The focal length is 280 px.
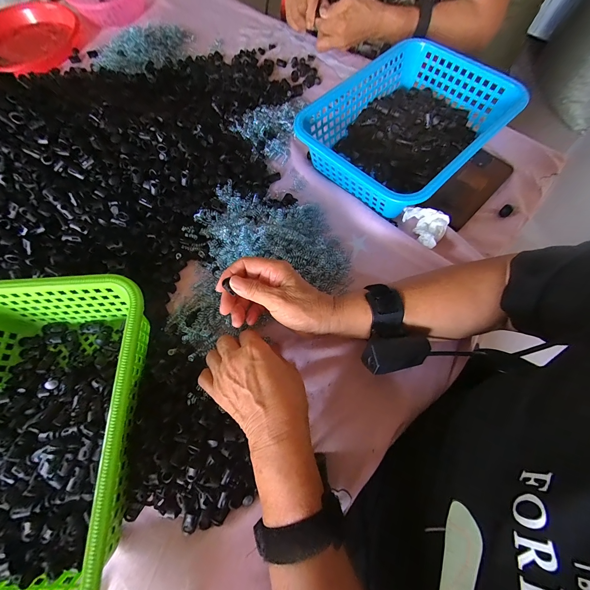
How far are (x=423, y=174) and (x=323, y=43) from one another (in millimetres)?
370

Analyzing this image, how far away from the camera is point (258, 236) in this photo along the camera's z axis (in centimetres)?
37.4

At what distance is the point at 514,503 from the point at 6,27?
1156 mm

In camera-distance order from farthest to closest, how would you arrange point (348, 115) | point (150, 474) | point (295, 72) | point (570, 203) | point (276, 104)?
point (570, 203) → point (295, 72) → point (276, 104) → point (348, 115) → point (150, 474)

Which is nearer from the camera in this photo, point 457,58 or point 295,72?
point 457,58

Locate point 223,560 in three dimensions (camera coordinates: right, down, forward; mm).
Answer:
(-68, 253, 263)

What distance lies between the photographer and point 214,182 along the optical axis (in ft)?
1.337

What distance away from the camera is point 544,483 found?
0.553 feet

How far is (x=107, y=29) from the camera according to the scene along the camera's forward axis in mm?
632

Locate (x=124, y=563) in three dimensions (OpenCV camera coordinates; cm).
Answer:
(-16.9, 26.6, 27.3)

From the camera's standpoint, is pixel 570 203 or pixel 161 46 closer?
pixel 161 46

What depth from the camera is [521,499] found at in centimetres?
17.2

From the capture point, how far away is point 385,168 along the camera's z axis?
1.415 feet

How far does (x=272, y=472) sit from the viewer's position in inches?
8.57

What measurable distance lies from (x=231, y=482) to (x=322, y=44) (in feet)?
2.482

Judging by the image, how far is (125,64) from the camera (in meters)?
0.537

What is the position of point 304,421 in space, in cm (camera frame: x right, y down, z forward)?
(0.8, 11.2, 24.4)

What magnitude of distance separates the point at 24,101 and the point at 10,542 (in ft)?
1.554

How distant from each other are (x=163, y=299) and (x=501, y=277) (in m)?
0.411

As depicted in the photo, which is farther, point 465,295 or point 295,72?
point 295,72

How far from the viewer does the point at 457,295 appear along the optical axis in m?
0.301

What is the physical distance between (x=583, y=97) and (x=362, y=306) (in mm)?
1524

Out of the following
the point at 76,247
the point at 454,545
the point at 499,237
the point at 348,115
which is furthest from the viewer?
the point at 348,115
